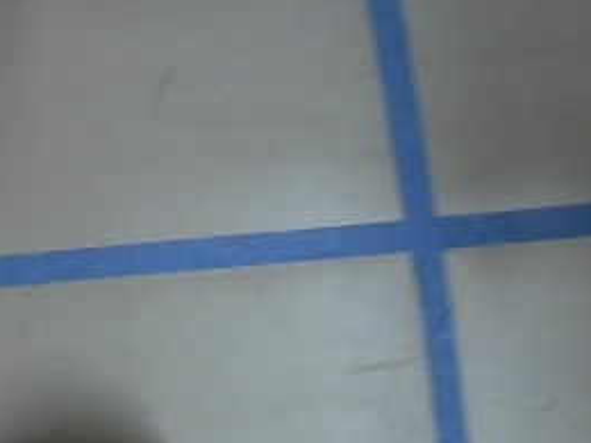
the point at <228, 276> depth estimate:
33 cm
the point at <207, 416> depth estimate:
34 cm
the point at <437, 3> depth estimate:
30 cm
the point at <403, 280> depth estimate:
32 cm
the point at <401, 107> depth estimate:
31 cm
